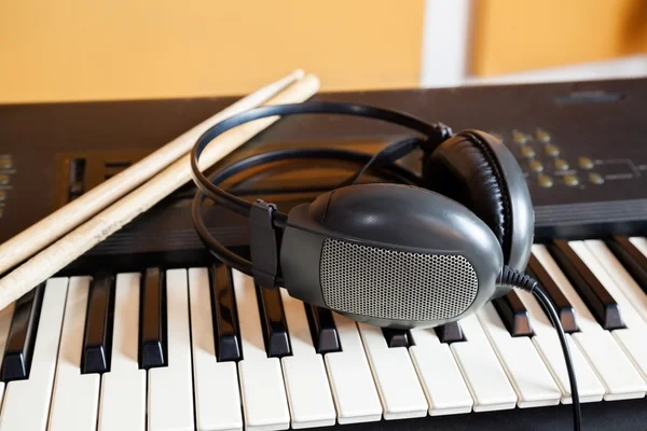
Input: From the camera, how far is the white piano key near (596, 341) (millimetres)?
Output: Relative to the camera, the white piano key near (596, 341) sits at a depth of 600 mm.
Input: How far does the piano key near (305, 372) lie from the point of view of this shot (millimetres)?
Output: The picture puts the piano key near (305, 372) at a depth of 571 mm.
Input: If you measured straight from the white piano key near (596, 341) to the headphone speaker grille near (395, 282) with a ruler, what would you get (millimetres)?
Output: The headphone speaker grille near (395, 282) lies at a distance from the white piano key near (596, 341) of about 136 mm.
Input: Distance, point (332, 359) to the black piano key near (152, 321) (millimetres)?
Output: Measured in 3D, the distance from point (332, 359) to the black piano key near (152, 321) is 102 mm.
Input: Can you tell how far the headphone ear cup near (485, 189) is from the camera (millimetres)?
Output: Judging by eye, the headphone ear cup near (485, 189) is 575 mm from the camera.
